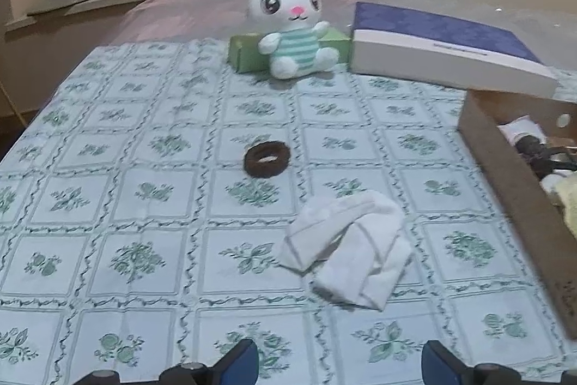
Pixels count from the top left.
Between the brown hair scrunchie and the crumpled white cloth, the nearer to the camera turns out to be the crumpled white cloth.
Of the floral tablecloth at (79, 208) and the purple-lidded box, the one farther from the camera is the purple-lidded box.
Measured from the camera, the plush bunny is 0.524 meters away.
